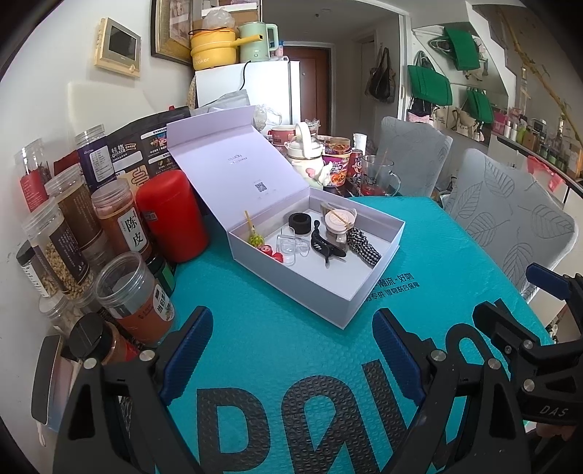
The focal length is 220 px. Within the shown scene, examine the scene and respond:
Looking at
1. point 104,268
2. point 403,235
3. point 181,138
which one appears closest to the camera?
point 104,268

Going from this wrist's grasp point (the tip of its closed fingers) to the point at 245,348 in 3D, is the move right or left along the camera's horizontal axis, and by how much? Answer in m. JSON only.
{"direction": "left", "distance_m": 0.055}

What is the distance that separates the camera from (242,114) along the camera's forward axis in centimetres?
44.2

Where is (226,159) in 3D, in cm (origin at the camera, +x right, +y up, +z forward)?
(-12.7, 17.2, 40.7)

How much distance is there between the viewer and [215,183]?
375mm

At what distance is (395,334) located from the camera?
3.33 inches

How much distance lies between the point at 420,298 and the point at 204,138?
0.505 metres

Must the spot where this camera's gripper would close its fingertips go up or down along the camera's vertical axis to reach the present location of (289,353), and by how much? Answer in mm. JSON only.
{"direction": "down", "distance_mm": 94}

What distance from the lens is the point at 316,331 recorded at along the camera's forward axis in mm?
272

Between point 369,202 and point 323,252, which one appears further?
point 369,202

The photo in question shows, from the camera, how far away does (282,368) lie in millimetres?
233

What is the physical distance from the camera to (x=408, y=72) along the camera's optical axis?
4.176ft

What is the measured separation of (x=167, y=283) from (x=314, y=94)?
406.4 centimetres

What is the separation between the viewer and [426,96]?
50.22 inches

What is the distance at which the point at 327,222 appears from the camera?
0.385 meters

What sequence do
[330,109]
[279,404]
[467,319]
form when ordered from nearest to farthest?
[279,404] → [467,319] → [330,109]

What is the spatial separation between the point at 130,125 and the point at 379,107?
2513 mm

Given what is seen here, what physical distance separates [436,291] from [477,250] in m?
0.191

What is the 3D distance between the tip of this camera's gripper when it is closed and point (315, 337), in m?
0.159

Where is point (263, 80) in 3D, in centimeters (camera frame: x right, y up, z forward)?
(-12.7, 78.8, 83.8)

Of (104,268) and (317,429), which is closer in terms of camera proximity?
(317,429)

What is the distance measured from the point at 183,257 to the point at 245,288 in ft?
0.461

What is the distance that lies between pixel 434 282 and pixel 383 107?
2.322m

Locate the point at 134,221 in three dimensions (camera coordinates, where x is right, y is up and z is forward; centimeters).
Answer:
(-20.9, 3.4, 24.7)

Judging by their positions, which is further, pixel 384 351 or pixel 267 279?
pixel 267 279

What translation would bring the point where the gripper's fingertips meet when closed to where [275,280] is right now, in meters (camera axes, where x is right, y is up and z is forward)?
(-0.021, -0.014, 0.192)

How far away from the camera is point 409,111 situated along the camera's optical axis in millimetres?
1506
